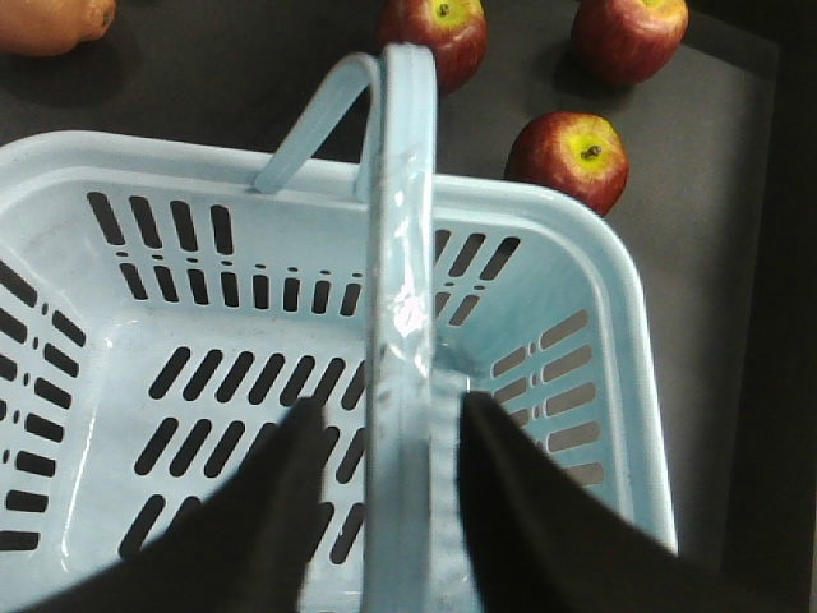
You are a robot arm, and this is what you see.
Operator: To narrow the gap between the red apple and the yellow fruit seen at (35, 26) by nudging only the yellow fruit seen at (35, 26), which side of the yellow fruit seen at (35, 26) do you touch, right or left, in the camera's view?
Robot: left
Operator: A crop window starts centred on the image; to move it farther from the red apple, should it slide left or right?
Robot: left
